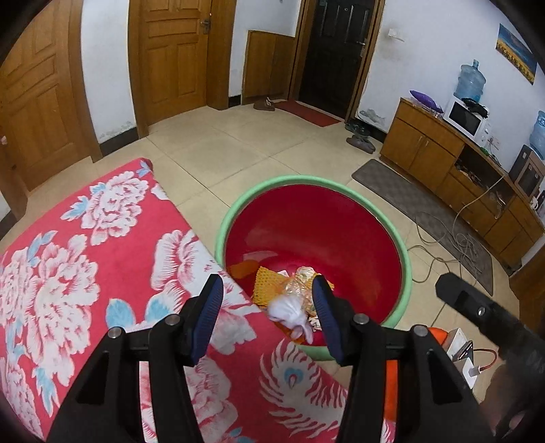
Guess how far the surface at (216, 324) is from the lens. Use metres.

about 0.153 m

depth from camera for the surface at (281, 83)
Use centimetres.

about 216.2 cm

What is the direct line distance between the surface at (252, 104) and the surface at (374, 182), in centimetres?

about 161.5 cm

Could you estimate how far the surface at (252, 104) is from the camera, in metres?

about 2.091 m

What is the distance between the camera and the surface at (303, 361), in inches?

about 5.5 in

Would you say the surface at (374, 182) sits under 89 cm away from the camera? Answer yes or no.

no

